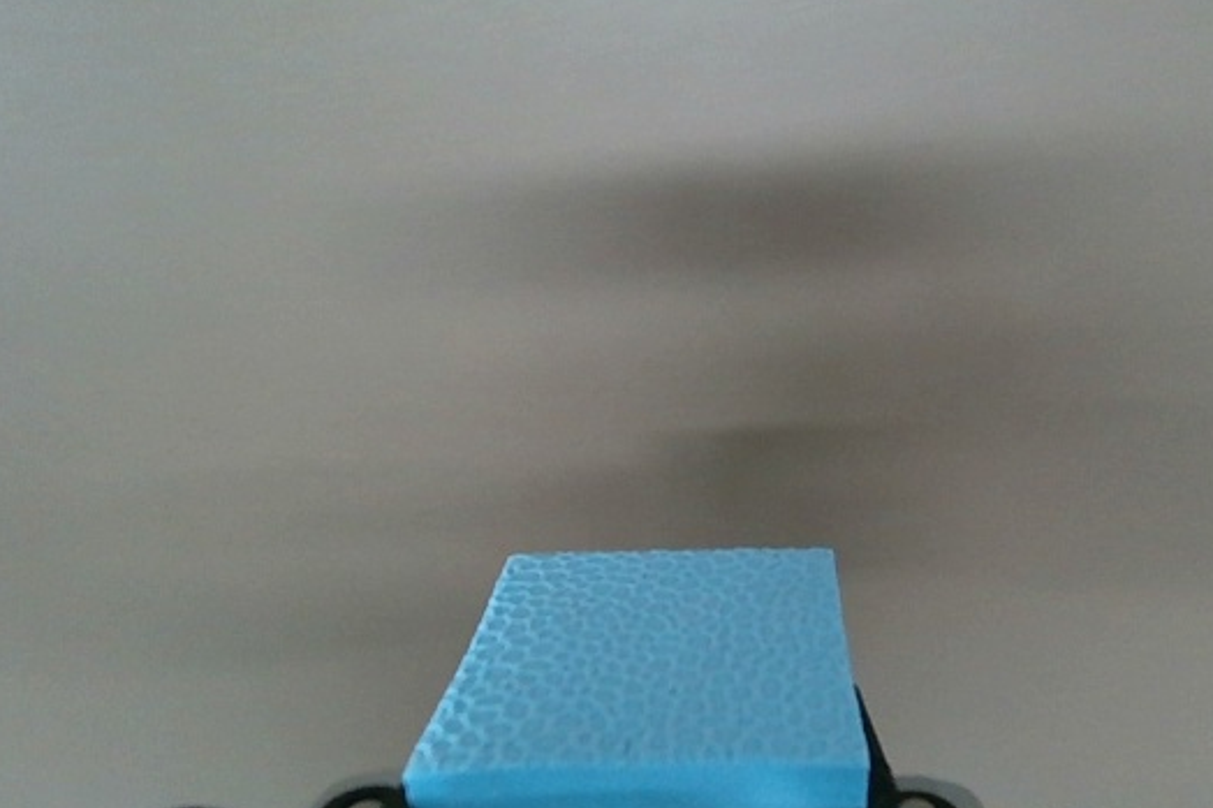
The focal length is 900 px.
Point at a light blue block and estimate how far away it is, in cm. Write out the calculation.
Location: (640, 758)
Opposite edges: (422, 739), (864, 739)
Apparent size = 864 - 422 = 442 px
Real size ≈ 6.1 cm
Depth = focal length * real size / apparent size = 900 * 6.1 / 442 = 12.4 cm
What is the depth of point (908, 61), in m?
0.225
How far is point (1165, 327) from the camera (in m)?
0.245
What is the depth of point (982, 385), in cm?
25.4
